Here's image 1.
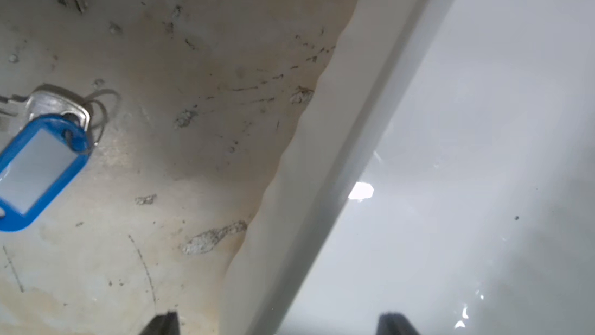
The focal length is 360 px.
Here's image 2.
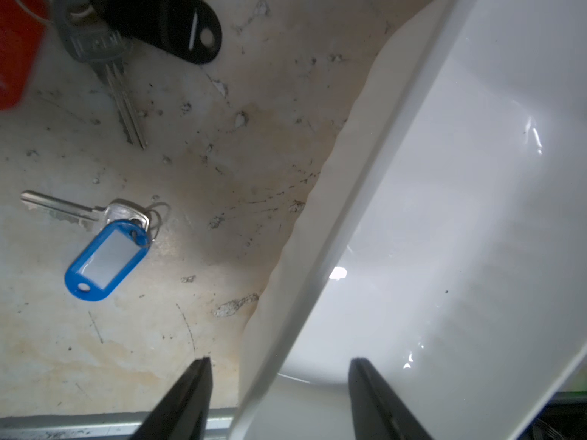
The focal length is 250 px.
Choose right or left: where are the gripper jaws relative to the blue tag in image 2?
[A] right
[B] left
A
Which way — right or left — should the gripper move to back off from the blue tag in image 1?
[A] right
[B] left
A
